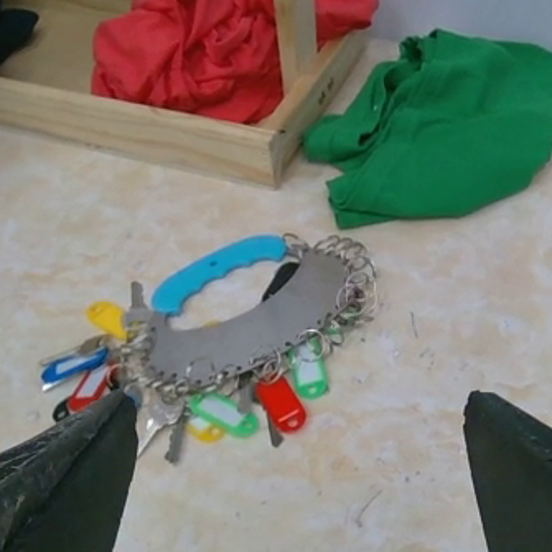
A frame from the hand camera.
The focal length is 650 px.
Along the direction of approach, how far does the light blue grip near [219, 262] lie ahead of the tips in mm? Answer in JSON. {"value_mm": 281}
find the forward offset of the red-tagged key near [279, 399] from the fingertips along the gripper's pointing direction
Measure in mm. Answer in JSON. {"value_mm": 152}
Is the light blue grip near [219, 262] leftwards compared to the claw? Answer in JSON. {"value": true}
